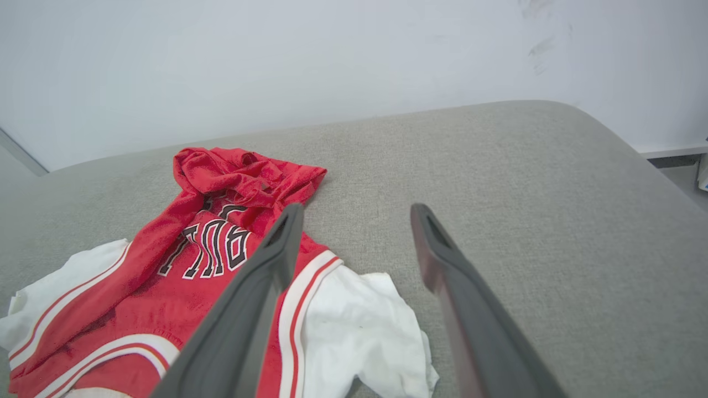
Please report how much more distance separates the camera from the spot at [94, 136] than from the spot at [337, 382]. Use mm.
533 millimeters

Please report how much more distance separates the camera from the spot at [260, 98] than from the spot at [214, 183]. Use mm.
335 millimeters

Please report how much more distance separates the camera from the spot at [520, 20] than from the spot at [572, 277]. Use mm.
294 millimeters

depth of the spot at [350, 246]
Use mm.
259 millimeters

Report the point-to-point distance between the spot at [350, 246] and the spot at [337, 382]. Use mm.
112 millimeters

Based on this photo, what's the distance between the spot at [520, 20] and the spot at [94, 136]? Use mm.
1062 millimeters

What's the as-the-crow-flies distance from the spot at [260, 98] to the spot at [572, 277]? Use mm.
639 millimeters

